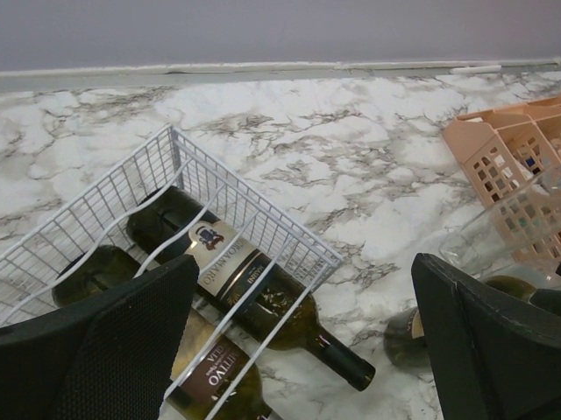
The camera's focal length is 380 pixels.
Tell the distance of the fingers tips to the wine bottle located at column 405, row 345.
326mm
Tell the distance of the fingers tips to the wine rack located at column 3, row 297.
396mm
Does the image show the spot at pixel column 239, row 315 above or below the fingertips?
below
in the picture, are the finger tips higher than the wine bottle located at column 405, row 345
yes
